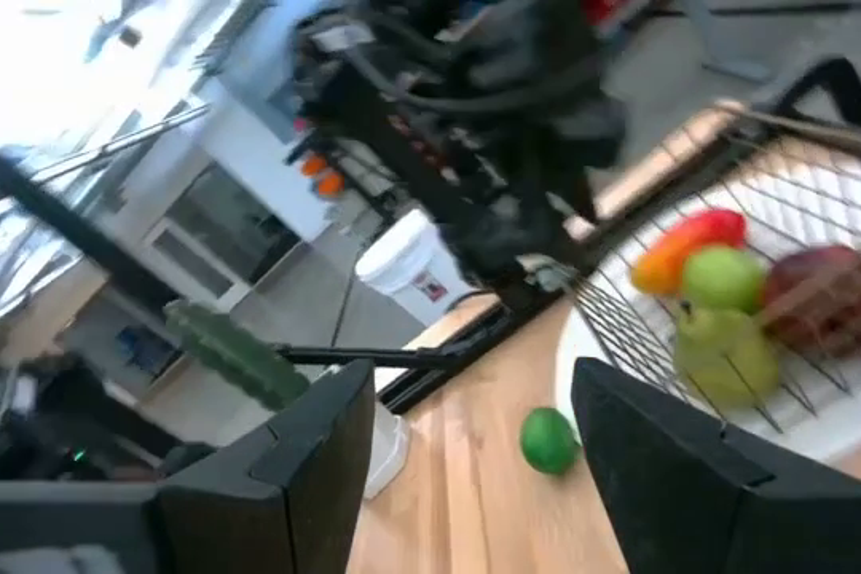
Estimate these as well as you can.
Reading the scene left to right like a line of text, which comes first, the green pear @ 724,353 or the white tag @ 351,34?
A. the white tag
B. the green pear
A

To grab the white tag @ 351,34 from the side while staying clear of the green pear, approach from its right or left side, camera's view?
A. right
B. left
B

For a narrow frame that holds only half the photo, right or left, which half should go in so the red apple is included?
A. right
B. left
A

